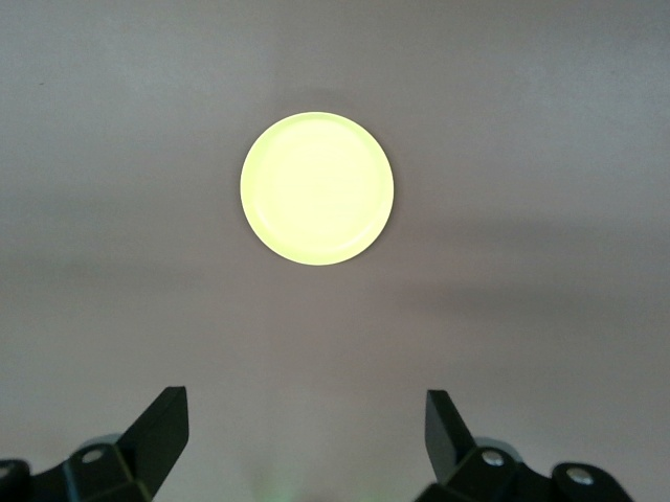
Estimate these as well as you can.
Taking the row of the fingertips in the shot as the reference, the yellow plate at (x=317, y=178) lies above it.
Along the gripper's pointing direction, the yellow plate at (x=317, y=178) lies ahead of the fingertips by 352 millimetres.
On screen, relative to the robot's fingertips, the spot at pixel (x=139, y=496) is lower.
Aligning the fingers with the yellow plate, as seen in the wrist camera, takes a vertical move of 112 millimetres up.
